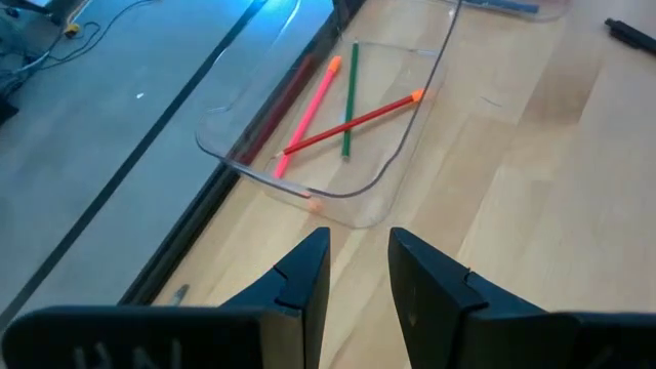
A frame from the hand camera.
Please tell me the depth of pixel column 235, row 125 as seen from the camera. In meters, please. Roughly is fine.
About 0.40 m.
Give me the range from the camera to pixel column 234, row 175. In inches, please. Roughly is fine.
About 15 in.
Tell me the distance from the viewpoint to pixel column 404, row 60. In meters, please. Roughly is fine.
About 0.40 m.
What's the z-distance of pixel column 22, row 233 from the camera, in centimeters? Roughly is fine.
About 162 cm.
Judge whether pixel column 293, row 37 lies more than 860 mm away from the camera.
No.
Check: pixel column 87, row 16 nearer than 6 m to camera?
Yes.
